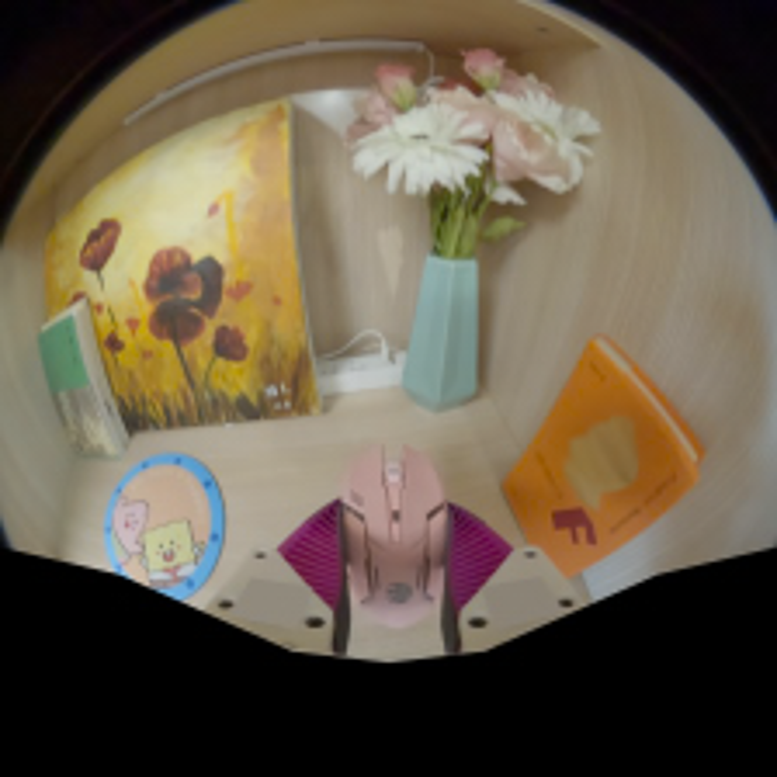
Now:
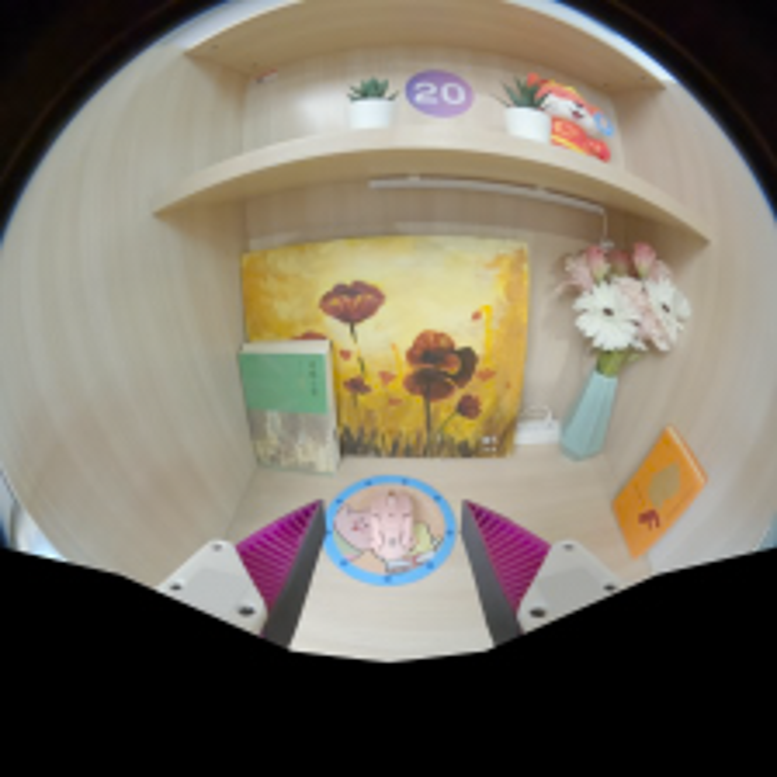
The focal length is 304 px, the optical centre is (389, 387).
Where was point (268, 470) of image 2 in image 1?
[82, 459]
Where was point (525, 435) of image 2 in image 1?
[348, 378]
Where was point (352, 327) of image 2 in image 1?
[98, 274]
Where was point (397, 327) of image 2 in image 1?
[132, 258]
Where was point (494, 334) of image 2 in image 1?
[239, 228]
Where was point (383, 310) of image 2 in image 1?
[120, 243]
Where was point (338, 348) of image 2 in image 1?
[93, 303]
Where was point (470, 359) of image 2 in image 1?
[213, 272]
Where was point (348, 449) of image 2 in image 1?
[131, 424]
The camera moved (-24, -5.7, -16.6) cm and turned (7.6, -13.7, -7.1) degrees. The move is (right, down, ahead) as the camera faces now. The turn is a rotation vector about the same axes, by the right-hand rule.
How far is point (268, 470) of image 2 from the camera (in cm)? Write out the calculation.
Match in image 1: (82, 459)
Lens distortion: too large to triangulate
Estimated depth ~ 56.7 cm
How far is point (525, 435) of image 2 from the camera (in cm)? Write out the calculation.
Match in image 1: (348, 378)
Lens distortion: too large to triangulate
Estimated depth ~ 58.3 cm
